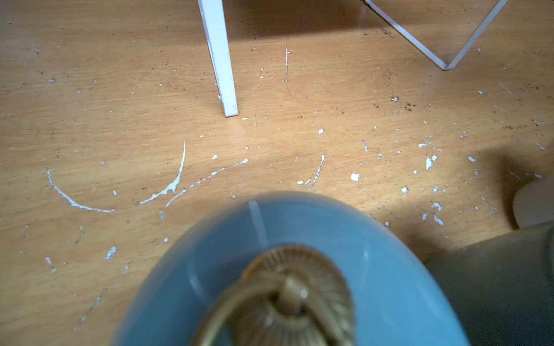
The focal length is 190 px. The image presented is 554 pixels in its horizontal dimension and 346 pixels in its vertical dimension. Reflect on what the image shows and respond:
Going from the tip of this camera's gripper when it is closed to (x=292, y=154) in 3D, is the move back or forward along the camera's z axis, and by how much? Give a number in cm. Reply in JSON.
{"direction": "forward", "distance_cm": 7.3}

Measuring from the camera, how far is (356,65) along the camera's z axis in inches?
9.53

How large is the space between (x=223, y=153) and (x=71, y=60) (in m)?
0.20

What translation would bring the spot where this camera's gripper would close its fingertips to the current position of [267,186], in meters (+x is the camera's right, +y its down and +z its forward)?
(-0.013, -0.042, 0.056)

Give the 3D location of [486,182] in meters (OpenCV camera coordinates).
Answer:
(0.177, 0.006, 0.170)

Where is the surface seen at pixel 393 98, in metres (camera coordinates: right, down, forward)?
(0.122, -0.080, 0.216)

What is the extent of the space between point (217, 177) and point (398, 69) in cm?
25.2

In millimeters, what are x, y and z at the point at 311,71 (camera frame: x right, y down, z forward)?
(32, -114, 229)

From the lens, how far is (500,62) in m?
0.27

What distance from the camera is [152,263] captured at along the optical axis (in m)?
0.12

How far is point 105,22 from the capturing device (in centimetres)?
24.6

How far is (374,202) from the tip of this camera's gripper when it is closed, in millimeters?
96

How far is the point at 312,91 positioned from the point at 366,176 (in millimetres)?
106

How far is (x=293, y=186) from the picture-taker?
0.15 metres

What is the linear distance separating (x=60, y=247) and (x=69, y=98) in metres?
0.14

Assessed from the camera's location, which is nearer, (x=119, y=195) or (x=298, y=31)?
(x=119, y=195)

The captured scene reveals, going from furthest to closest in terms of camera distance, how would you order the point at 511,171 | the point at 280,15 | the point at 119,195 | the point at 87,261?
1. the point at 280,15
2. the point at 511,171
3. the point at 119,195
4. the point at 87,261

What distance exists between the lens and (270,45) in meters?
0.25

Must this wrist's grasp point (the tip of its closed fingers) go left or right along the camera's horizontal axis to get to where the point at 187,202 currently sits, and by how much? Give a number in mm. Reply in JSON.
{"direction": "left", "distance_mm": 70}

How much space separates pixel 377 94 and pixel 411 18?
21.7 cm

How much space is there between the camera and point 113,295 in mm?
111

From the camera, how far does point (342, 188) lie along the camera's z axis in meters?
0.16

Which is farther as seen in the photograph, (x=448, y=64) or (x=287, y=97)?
(x=448, y=64)

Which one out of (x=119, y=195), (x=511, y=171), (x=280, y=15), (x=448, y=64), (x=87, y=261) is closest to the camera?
(x=87, y=261)

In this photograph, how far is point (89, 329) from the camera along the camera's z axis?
0.10m

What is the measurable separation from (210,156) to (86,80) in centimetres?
15.7

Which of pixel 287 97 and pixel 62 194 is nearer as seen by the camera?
pixel 62 194
